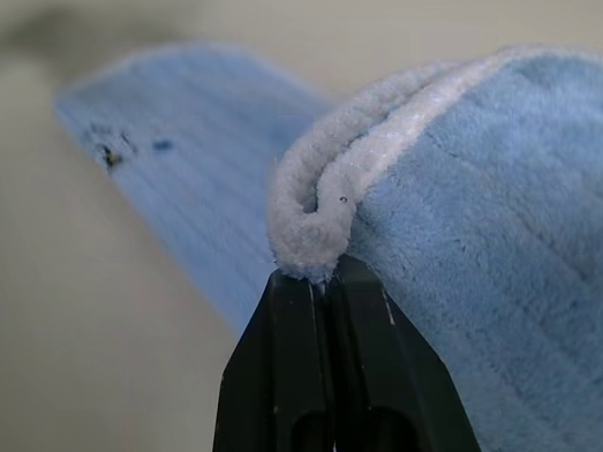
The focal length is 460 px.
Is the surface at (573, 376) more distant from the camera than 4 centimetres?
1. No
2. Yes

2

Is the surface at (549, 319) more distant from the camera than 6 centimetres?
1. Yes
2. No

1

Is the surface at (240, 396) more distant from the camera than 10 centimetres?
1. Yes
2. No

2

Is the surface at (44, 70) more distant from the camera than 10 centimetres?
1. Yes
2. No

1

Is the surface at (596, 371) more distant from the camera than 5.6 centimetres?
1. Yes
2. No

1

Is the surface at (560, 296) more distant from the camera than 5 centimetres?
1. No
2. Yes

2

